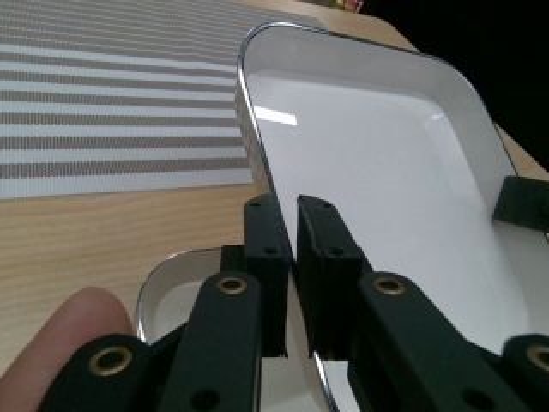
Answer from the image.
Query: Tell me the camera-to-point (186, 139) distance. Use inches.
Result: 10.5in.
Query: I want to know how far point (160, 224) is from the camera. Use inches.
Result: 8.4in.
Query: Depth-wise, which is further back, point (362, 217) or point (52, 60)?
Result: Point (52, 60).
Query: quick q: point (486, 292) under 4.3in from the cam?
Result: No.
